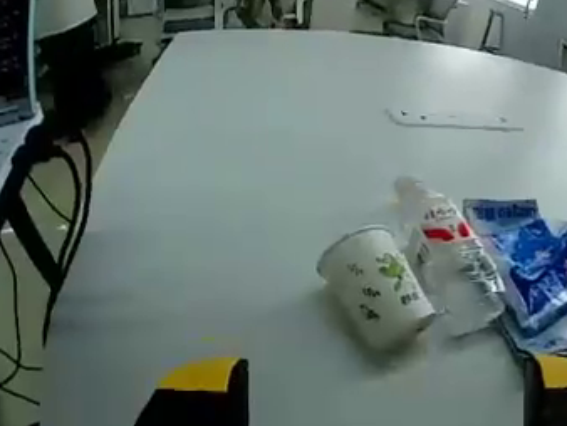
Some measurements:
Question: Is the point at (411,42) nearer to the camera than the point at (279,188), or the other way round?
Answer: Out of the point at (279,188) and the point at (411,42), closest to the camera is the point at (279,188).

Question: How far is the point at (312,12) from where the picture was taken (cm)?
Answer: In camera coordinates, the point at (312,12) has a depth of 272.0 cm.

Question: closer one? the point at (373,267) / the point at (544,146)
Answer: Of the point at (373,267) and the point at (544,146), the lower depth value goes to the point at (373,267).

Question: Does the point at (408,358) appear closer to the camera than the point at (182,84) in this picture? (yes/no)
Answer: Yes.

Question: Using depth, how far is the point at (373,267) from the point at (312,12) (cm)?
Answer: Between the point at (373,267) and the point at (312,12), the distance is 303.6 cm.

